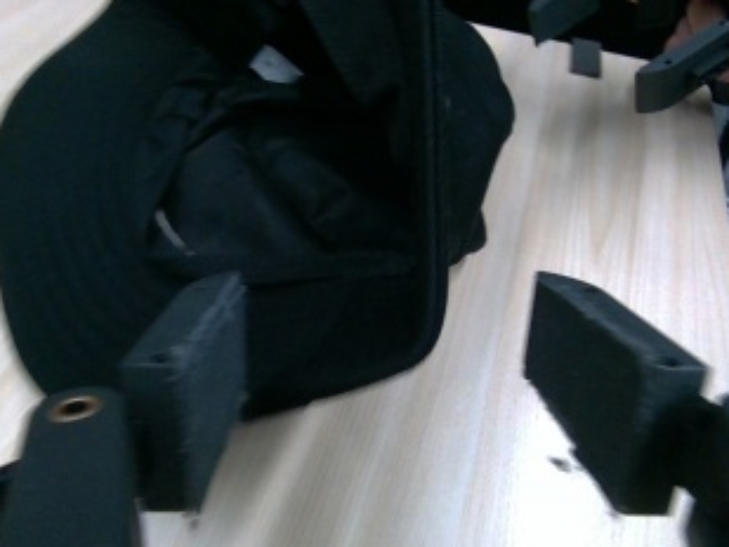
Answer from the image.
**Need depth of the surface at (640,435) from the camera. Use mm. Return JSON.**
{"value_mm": 73}

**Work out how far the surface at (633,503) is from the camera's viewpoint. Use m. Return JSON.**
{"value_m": 0.078}

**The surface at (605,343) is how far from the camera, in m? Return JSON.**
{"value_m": 0.080}

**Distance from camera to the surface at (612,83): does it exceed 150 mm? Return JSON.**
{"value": true}

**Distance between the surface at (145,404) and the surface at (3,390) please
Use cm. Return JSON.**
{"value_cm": 17.0}

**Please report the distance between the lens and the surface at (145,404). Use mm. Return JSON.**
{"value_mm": 68}

